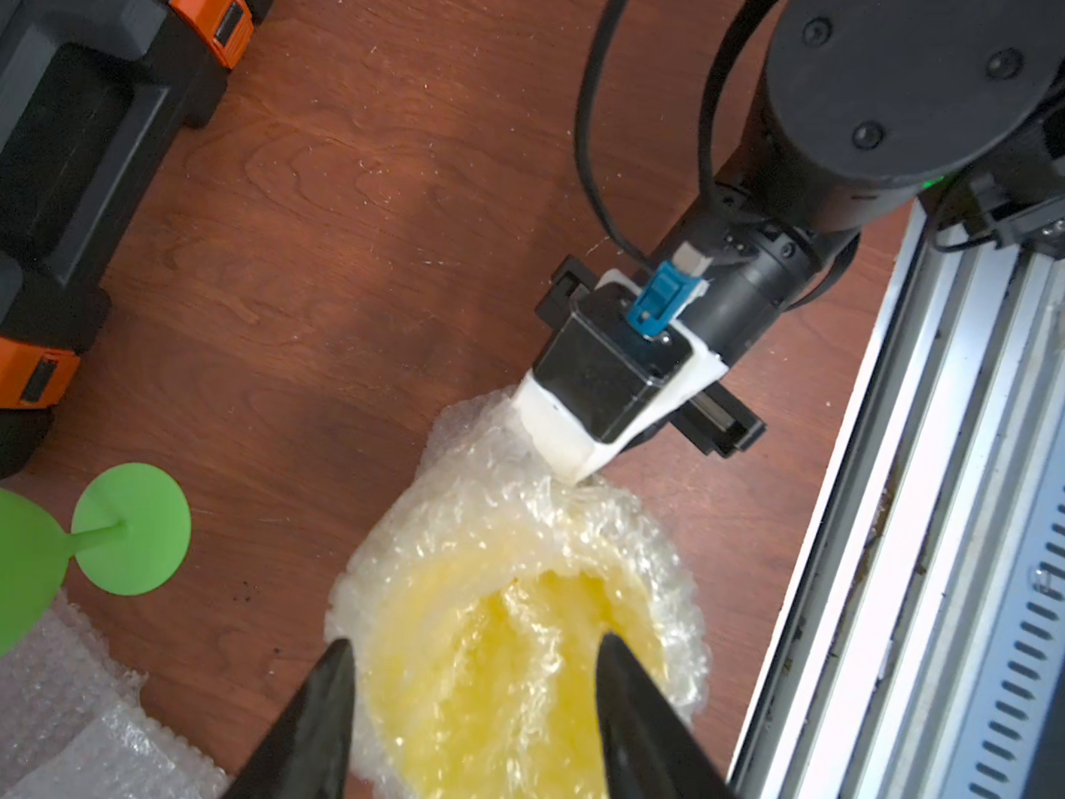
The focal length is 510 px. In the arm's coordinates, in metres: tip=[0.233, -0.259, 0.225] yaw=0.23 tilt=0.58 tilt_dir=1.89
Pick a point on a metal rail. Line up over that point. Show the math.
Metal rail: pixel (989, 526)
Where the gripper would land: (502, 490)
Offset right in the picture ≈ 0.284 m
Offset up in the picture ≈ -0.017 m
Picture right, in the arm's axes = (cos(yaw), sin(yaw)) = (cos(0.23), sin(0.23)) = (0.974, 0.228)
Picture up, in the arm's axes = (-sin(yaw), cos(yaw)) = (-0.228, 0.974)
Move = offset right · picture right + offset up · picture up = 0.284 · (0.974, 0.228) + (-0.017) · (-0.228, 0.974) = (0.280, 0.048) m
Goal = tip + move = (0.233, -0.259) + (0.280, 0.048) = (0.513, -0.211) m
Distance to move = √(0.280² + 0.048²) = 0.284 m
Lined up before moving (within 0.02 m)? 0.284 ≥ 0.02, so no
